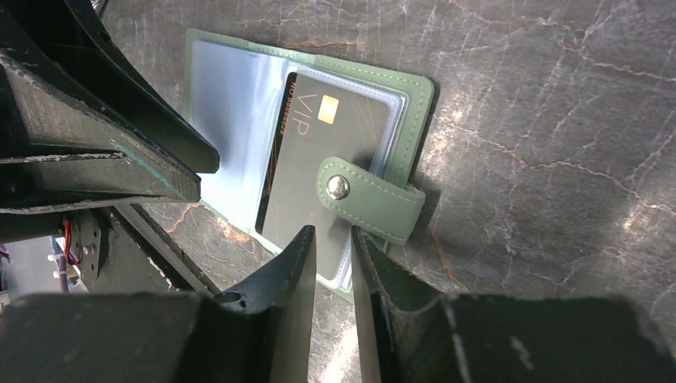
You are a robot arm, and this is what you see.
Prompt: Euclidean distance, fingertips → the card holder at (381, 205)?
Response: 1.0in.

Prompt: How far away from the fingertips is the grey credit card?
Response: 1.9in.

